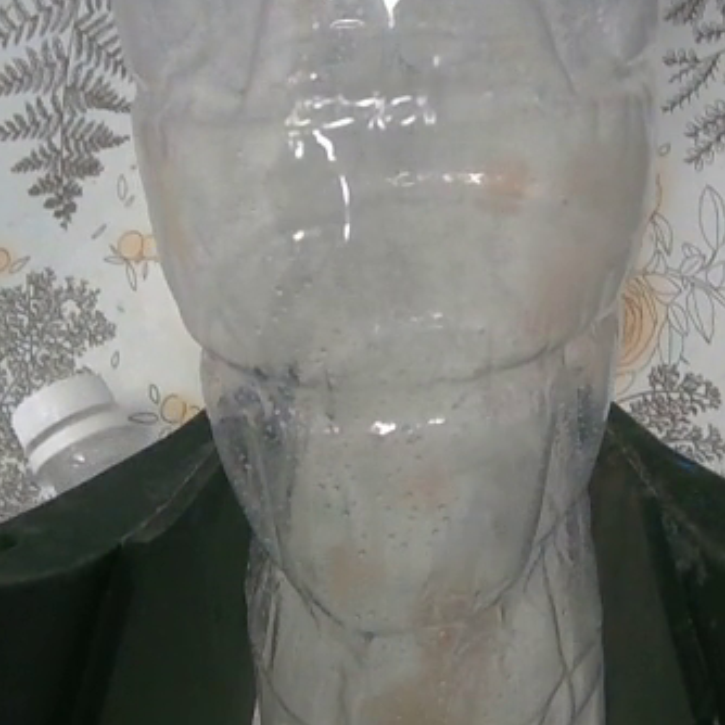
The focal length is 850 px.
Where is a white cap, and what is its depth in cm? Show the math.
Position in the image: (77, 402)
Edge pixels: (48, 387), (77, 441)
Size in the image = √((77 − 48)² + (441 − 387)²) = 61 px
Actual size ≈ 1.9 cm
Depth = focal length × actual size ÷ size in the image = 850 × 1.9 ÷ 61 = 26.5 cm
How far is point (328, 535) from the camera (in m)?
0.08
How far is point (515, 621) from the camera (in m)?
0.08
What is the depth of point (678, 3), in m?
0.28
